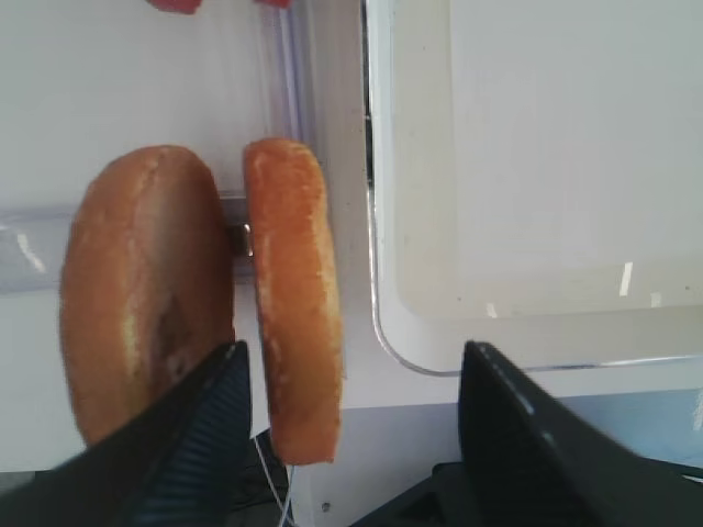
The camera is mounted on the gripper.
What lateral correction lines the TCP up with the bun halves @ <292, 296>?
1.4 centimeters left.
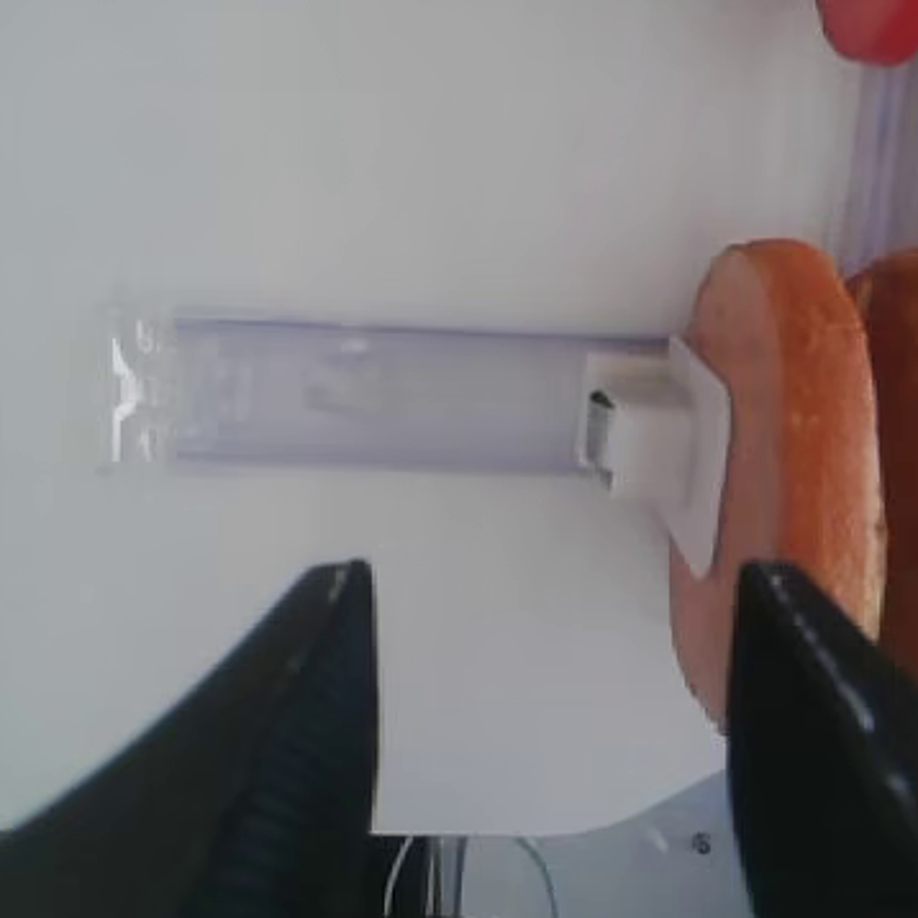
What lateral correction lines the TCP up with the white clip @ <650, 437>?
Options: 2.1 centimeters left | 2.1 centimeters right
2.1 centimeters right
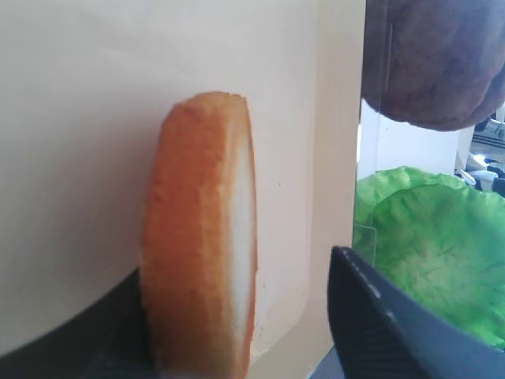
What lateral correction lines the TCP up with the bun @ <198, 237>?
1.3 centimeters left.
